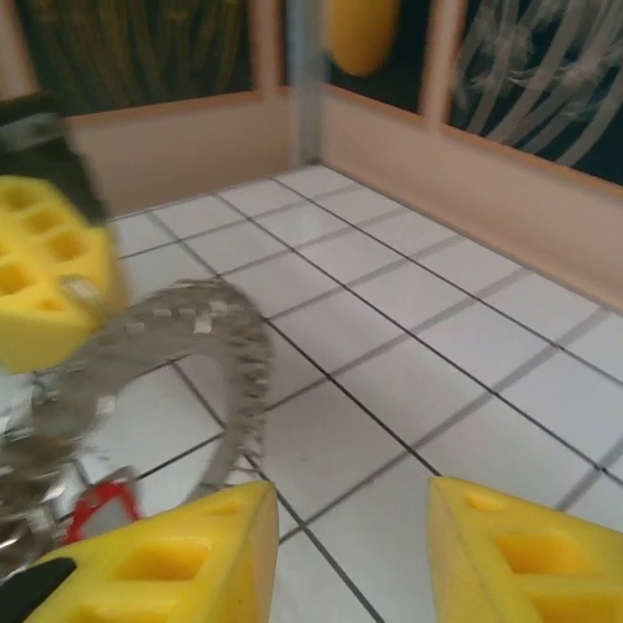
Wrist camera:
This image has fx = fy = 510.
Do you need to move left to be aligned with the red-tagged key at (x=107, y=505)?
Yes
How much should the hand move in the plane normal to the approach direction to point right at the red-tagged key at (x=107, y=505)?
Left 75 millimeters and down 50 millimeters
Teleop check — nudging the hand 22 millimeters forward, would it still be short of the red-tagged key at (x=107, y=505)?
Yes
